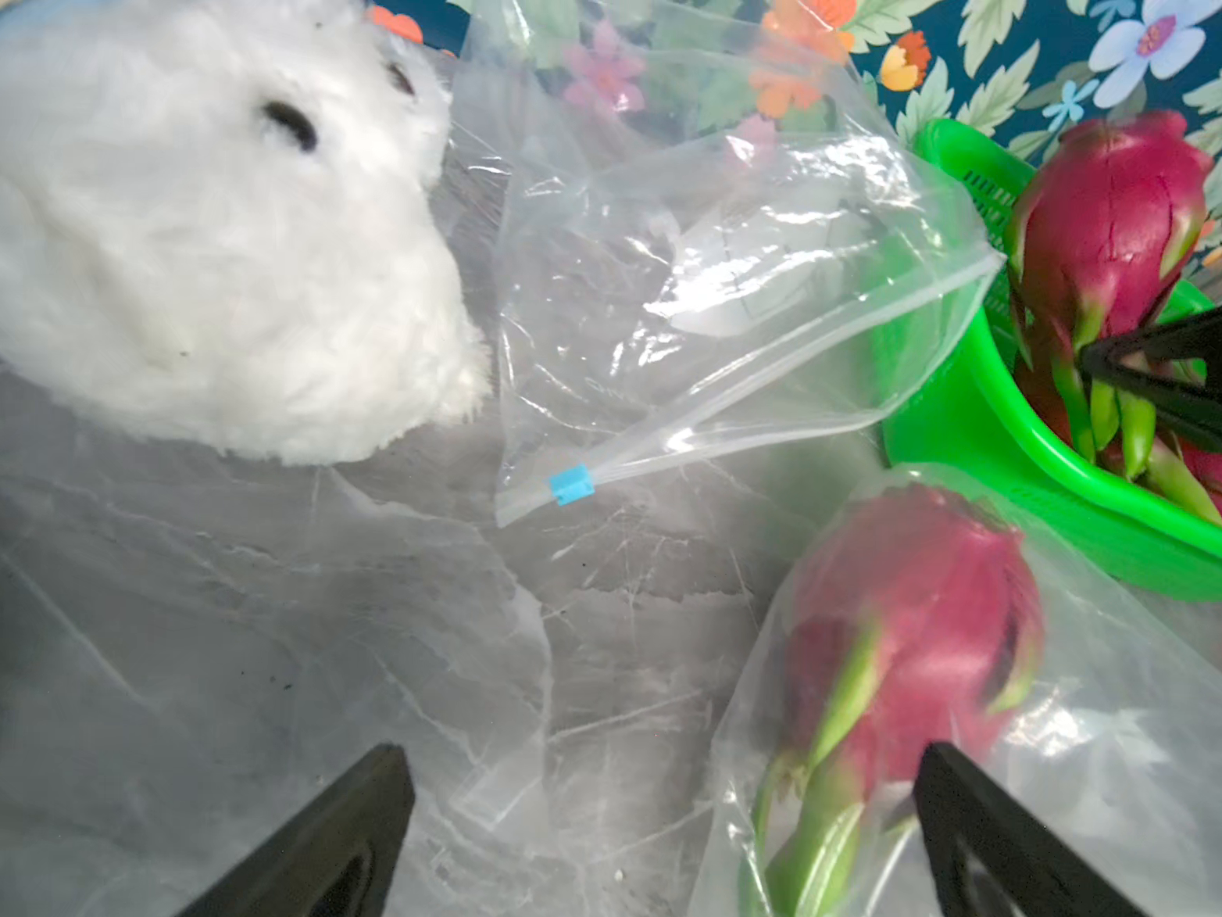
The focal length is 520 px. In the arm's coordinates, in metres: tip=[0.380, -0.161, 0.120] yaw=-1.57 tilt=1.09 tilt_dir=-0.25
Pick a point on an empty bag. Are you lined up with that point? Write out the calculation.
Empty bag: pixel (717, 284)
Going straight down, the gripper lands at: (539, 793)
Error right in the image: about 0.026 m
Error up in the image: about 0.154 m
Image right, in the arm's axes = (cos(yaw), sin(yaw)) = (cos(-1.57), sin(-1.57)) = (0.001, -1.000)
Image up, in the arm's axes = (-sin(yaw), cos(yaw)) = (1.000, 0.001)
Move = error right * image right + error up * image up = 0.026 * (0.001, -1.000) + 0.154 * (1.000, 0.001) = (0.154, -0.026) m
Target = tip + move = (0.380, -0.161) + (0.154, -0.026) = (0.534, -0.187) m
Length of the move = sqrt(0.154^2 + (-0.026)^2) = 0.156 m
Lined up (within 0.02 m)? 0.156 >= 0.02, so no
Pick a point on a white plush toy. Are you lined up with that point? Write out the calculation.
White plush toy: pixel (191, 243)
Going straight down, the gripper lands at: (539, 793)
Error right in the image: about -0.112 m
Error up in the image: about 0.093 m
Image right, in the arm's axes = (cos(yaw), sin(yaw)) = (cos(-1.57), sin(-1.57)) = (0.001, -1.000)
Image up, in the arm's axes = (-sin(yaw), cos(yaw)) = (1.000, 0.001)
Move = error right * image right + error up * image up = -0.112 * (0.001, -1.000) + 0.093 * (1.000, 0.001) = (0.093, 0.112) m
Target = tip + move = (0.380, -0.161) + (0.093, 0.112) = (0.473, -0.049) m
Length of the move = sqrt(0.093^2 + 0.112^2) = 0.146 m
Lined up (within 0.02 m)? 0.146 >= 0.02, so no
